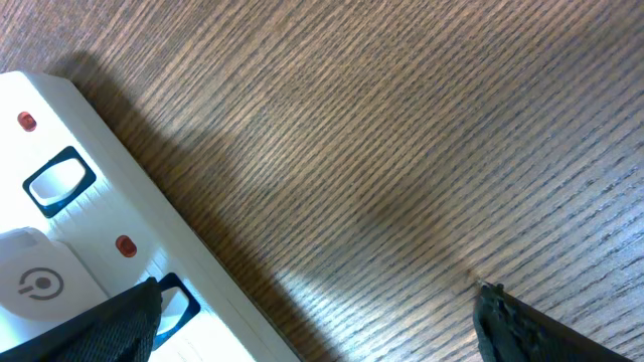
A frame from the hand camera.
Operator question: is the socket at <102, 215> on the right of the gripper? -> No
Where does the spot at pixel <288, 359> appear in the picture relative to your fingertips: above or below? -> Below
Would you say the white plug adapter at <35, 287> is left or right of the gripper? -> Left
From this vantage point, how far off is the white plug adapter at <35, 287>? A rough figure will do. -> Around 8 centimetres
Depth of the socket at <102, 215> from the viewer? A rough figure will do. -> Around 10 centimetres
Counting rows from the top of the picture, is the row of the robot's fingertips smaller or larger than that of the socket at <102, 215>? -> Larger
